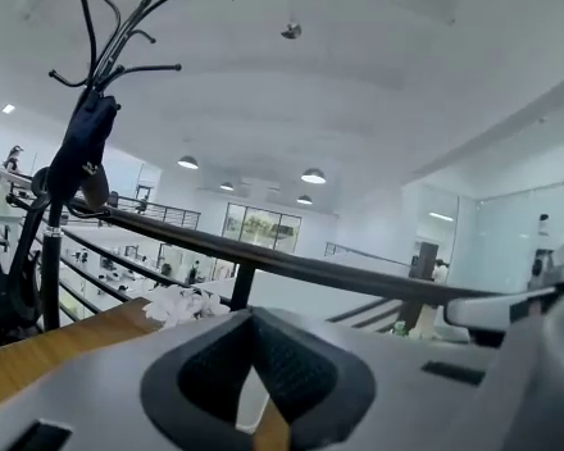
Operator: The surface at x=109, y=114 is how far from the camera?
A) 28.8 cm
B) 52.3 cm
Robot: A)
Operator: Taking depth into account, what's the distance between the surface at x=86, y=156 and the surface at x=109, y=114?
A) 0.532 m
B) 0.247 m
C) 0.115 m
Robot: C)
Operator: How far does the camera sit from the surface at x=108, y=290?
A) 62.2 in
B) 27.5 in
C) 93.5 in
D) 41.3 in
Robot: B)
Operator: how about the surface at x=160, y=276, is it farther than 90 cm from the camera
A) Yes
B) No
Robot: B)
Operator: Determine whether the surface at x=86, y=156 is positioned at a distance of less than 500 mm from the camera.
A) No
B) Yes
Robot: B)
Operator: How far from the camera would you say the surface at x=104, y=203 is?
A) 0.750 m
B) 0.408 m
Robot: B)
